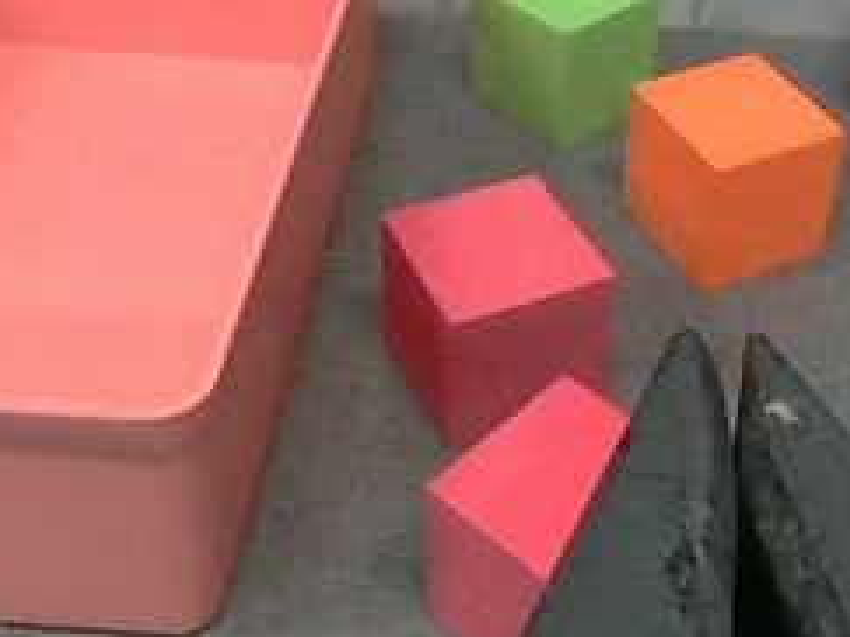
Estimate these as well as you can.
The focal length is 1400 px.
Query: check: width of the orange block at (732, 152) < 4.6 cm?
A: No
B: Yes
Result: A
